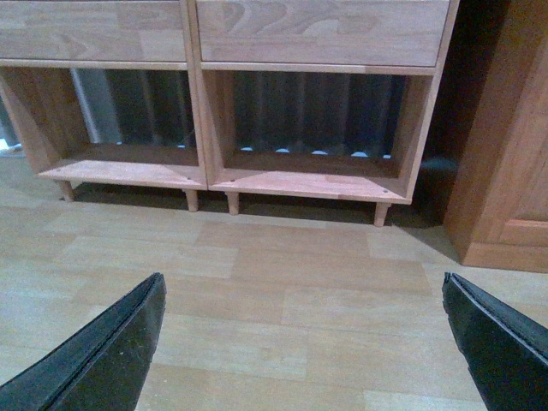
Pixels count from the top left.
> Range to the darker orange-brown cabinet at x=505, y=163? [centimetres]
76.3 cm
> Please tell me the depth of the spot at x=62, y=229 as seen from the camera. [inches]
39.6 in
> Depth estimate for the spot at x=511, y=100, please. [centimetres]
73.2 cm
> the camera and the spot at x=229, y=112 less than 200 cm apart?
yep
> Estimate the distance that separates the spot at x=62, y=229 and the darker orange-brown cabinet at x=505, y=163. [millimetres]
1188 mm
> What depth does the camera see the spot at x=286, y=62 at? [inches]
32.5 in
